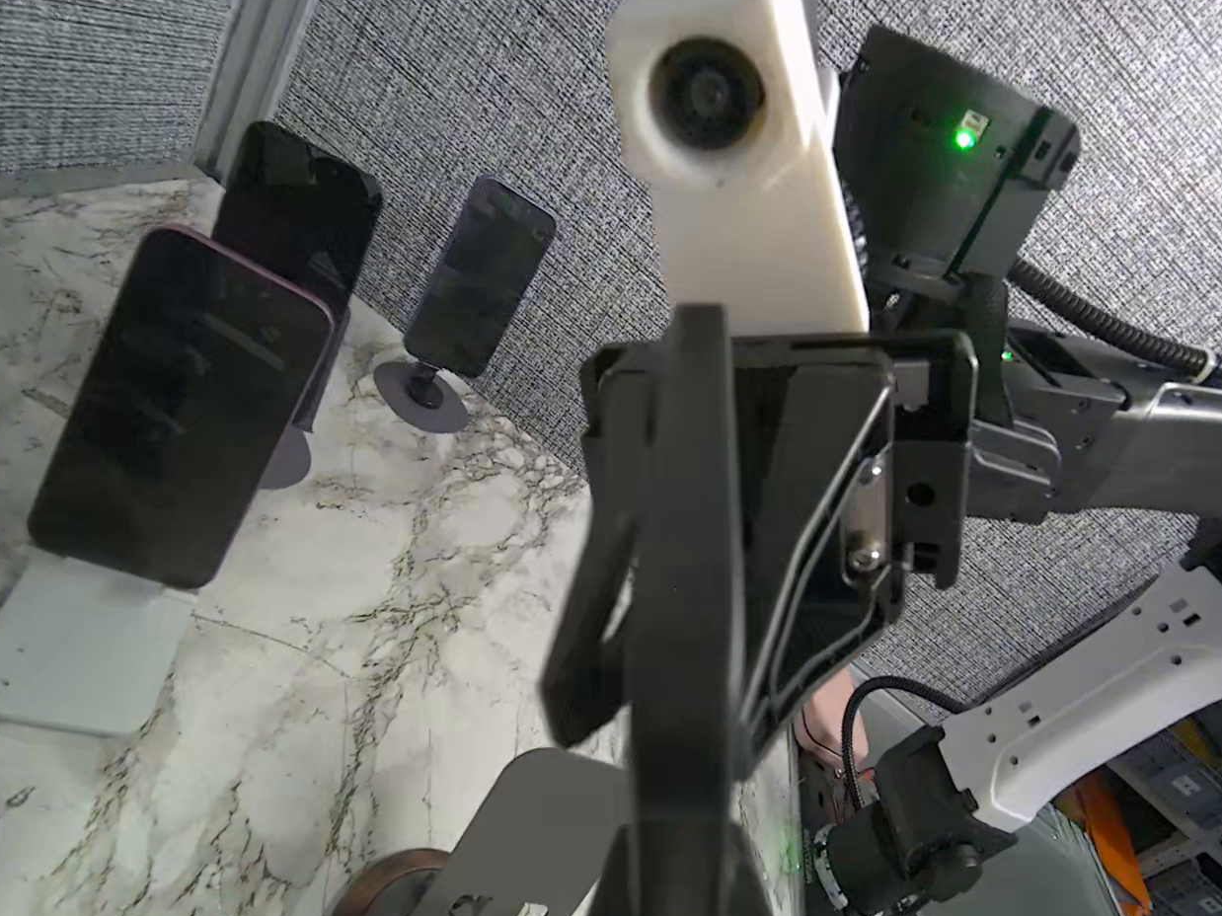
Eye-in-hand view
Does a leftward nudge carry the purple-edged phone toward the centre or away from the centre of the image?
Away from the centre.

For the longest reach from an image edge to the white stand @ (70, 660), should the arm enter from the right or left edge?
Right.

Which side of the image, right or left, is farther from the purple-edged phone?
Right.

